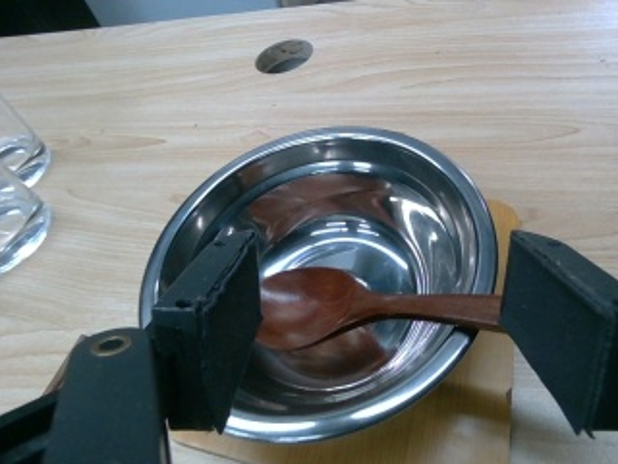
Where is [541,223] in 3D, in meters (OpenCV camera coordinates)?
(0.113, -0.004, 0.194)

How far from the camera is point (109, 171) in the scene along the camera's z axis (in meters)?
0.315

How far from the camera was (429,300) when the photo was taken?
130 mm

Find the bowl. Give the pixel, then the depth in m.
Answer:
[479, 221], 0.146 m

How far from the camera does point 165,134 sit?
1.066ft

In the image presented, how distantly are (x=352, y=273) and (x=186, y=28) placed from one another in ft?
1.166

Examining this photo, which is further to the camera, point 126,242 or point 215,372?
point 126,242

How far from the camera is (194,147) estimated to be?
1.001ft

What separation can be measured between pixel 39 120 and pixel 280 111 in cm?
23.3

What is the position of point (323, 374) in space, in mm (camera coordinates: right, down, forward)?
(6, 59, 173)

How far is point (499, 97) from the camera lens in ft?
0.832

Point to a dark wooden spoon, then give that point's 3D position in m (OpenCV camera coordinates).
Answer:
(313, 302), at (0.002, 0.028, 0.170)

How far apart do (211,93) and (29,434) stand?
314 millimetres

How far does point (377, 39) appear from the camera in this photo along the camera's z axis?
12.98 inches

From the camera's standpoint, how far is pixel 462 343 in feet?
0.400

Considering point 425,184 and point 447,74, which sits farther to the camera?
point 447,74

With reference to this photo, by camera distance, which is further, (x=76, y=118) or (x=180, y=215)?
(x=76, y=118)

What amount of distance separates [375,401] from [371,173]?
106mm

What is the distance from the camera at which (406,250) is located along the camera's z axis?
0.187m
